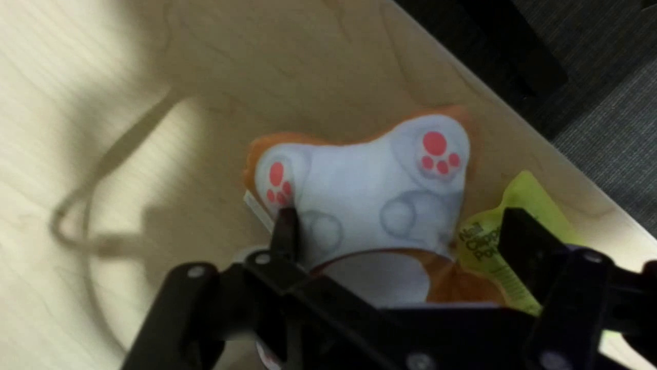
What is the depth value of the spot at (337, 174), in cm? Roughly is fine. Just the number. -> 16
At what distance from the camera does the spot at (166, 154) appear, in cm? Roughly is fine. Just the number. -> 20
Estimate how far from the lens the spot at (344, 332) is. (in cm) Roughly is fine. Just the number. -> 8
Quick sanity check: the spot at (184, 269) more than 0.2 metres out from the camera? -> nope
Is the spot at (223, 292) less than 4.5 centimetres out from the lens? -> nope
